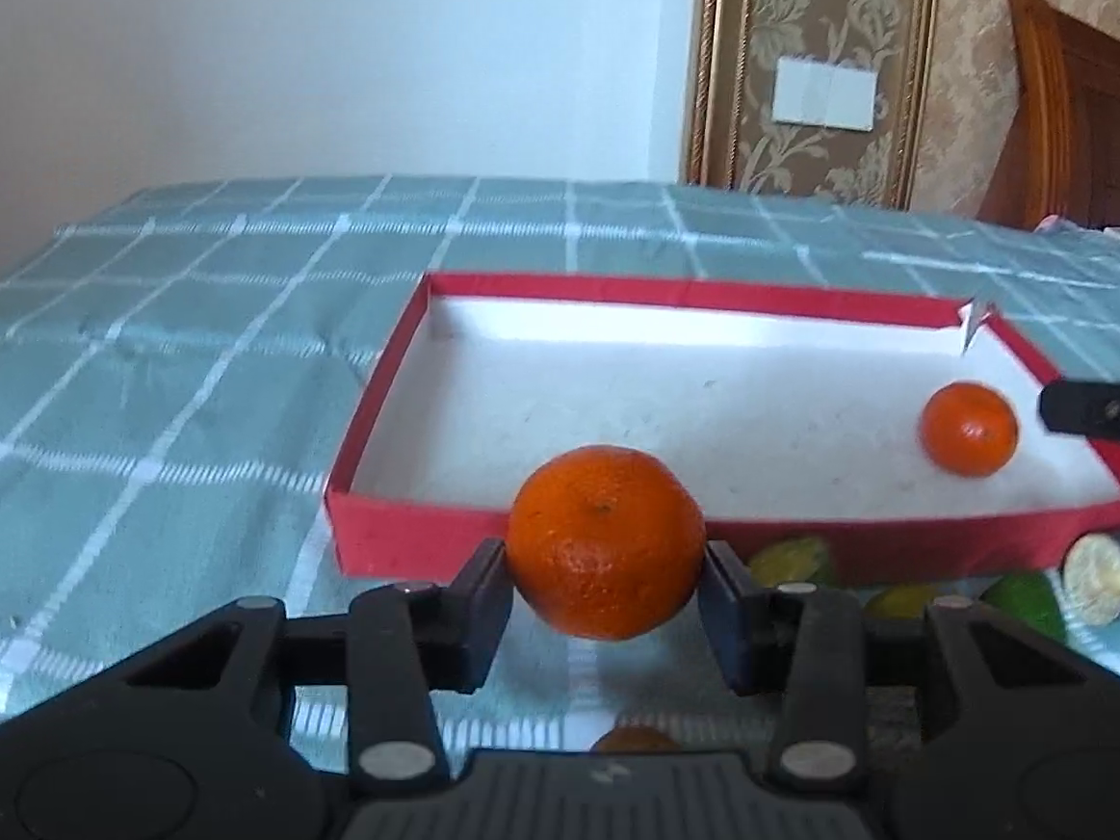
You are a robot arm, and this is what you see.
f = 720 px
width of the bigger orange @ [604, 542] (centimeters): 3.9
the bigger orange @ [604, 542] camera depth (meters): 0.132
